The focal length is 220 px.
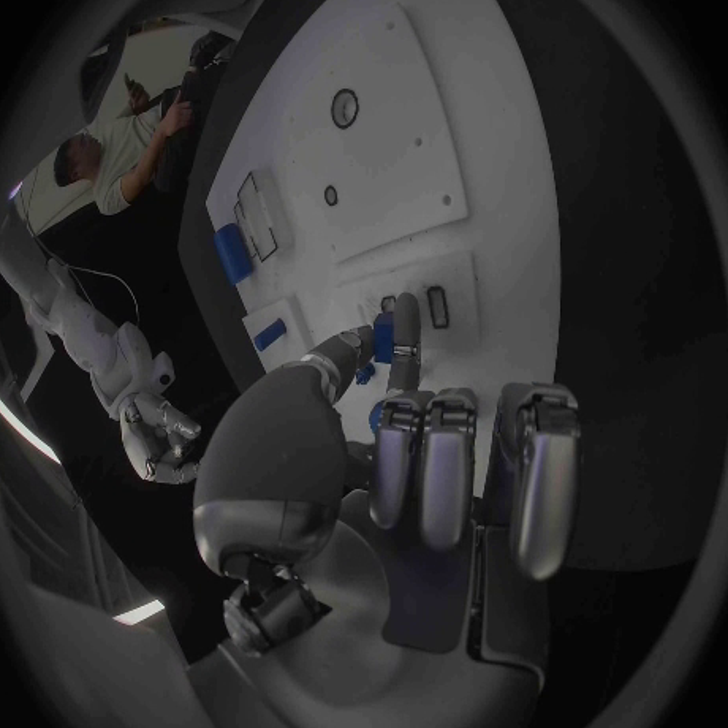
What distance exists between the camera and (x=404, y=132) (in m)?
0.094

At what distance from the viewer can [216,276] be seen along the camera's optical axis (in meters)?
0.362

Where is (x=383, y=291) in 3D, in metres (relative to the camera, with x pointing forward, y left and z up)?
(0.156, -0.015, 0.043)

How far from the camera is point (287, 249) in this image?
205 mm

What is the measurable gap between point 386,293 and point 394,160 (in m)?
0.074

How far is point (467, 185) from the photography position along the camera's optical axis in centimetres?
9.8

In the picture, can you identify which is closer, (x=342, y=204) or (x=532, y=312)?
(x=532, y=312)

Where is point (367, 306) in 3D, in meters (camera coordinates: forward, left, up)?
(0.170, -0.003, 0.037)

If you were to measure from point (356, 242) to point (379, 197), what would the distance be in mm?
33

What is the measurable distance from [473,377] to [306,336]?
0.594 feet

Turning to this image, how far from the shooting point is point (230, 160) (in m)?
0.189

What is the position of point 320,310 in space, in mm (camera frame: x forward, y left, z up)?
(220, 45, 45)

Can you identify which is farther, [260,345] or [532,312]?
[260,345]

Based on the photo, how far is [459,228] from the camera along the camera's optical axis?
0.367 ft

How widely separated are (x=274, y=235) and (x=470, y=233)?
0.543 ft

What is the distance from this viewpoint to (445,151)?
8.9 cm

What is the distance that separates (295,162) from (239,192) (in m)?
0.074

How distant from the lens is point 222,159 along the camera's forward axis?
0.661 feet

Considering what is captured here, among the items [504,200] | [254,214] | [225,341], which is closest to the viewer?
[504,200]

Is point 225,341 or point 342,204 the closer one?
point 342,204

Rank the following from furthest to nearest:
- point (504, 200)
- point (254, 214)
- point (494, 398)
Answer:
point (254, 214), point (494, 398), point (504, 200)

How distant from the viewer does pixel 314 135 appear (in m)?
0.122

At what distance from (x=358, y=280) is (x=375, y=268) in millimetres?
16
